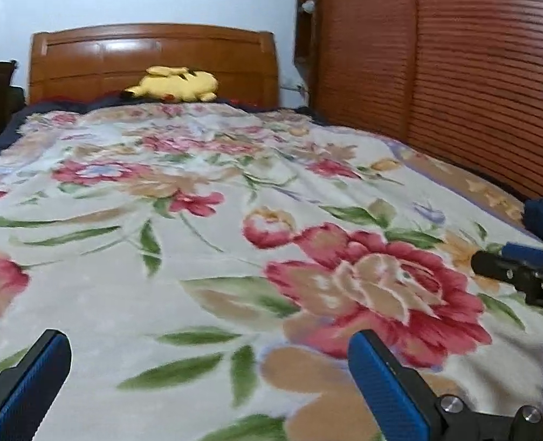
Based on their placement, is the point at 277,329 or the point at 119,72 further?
the point at 119,72

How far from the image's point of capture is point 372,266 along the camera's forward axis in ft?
1.282

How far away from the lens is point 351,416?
19.2 centimetres

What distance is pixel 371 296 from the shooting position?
33.4 centimetres

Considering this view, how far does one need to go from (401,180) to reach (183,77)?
1257 mm

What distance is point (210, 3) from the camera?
1647mm

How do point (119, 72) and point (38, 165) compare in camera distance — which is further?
point (119, 72)

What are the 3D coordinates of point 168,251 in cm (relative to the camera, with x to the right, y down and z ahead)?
(-11.4, 3.4, 35.7)

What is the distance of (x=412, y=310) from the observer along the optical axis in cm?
31.6

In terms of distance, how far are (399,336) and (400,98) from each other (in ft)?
3.613

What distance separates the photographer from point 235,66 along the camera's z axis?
5.777 feet

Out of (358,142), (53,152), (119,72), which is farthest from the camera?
(119,72)

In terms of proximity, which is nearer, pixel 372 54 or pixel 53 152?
pixel 53 152

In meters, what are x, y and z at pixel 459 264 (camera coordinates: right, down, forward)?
(0.269, 0.056, 0.415)

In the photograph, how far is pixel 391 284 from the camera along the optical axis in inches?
14.12

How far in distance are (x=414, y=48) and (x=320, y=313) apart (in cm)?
113.2

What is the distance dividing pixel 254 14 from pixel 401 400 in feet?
7.020

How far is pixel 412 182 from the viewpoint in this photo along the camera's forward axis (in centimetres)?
71.1

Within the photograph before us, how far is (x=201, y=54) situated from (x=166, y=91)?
1.281 feet

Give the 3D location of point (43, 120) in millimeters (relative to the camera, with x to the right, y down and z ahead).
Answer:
(-945, -454, 1138)

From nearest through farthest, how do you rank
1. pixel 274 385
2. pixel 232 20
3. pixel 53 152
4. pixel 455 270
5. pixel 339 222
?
1. pixel 274 385
2. pixel 455 270
3. pixel 339 222
4. pixel 53 152
5. pixel 232 20

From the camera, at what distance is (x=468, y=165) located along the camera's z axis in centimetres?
90.2

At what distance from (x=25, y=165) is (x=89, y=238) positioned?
1.592ft
